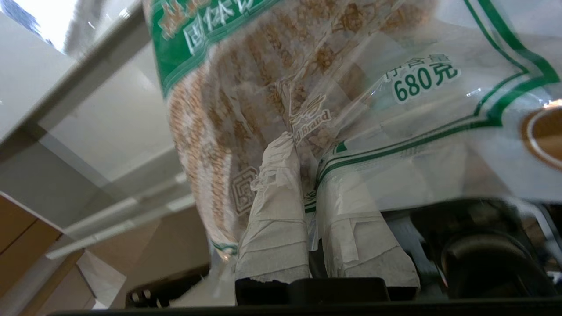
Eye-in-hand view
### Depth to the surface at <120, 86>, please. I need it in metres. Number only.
0.60

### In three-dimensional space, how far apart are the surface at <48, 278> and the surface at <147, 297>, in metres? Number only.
1.67

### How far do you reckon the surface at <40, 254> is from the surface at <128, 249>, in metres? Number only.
0.50

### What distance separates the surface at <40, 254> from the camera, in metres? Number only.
1.68

